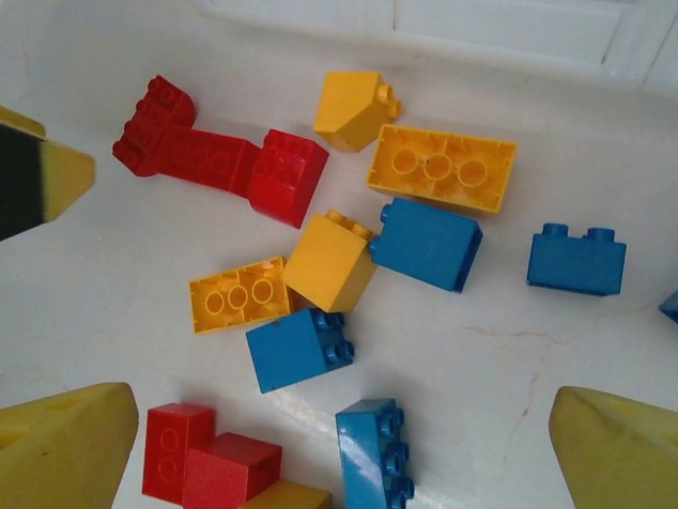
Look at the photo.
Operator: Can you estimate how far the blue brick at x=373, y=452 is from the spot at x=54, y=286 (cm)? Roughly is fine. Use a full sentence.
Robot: The segment joining the spot at x=54, y=286 and the blue brick at x=373, y=452 has a length of 29 centimeters.
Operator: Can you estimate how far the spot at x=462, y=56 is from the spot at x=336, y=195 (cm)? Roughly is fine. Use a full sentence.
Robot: The segment joining the spot at x=336, y=195 and the spot at x=462, y=56 has a length of 9 centimeters.
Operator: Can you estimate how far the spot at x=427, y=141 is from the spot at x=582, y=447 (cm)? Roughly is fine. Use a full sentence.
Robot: The segment joining the spot at x=582, y=447 and the spot at x=427, y=141 has a length of 15 centimeters.
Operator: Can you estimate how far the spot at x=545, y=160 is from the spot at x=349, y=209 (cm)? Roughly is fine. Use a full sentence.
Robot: The segment joining the spot at x=349, y=209 and the spot at x=545, y=160 has a length of 10 centimeters.
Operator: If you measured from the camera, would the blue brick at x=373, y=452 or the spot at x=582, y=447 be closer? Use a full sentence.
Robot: When the blue brick at x=373, y=452 and the spot at x=582, y=447 are compared by distance to the camera, the closer is the spot at x=582, y=447.
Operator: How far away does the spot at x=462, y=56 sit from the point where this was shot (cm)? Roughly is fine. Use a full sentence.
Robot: The distance from the camera to the spot at x=462, y=56 is 19 centimeters.
